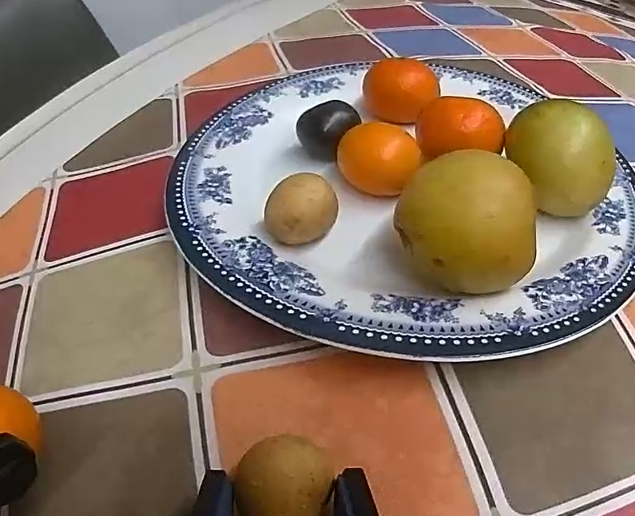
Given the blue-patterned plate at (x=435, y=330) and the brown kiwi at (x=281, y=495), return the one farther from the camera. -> The blue-patterned plate is the more distant one.
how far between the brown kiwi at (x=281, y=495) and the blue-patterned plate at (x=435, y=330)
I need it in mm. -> Looks like 69 mm.
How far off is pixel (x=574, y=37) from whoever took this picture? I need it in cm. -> 38.9 cm from the camera.
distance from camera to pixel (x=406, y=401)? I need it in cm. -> That's 14.4 cm.
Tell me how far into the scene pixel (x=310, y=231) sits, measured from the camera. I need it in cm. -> 18.1 cm or so.
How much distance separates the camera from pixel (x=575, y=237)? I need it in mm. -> Maybe 183 mm.
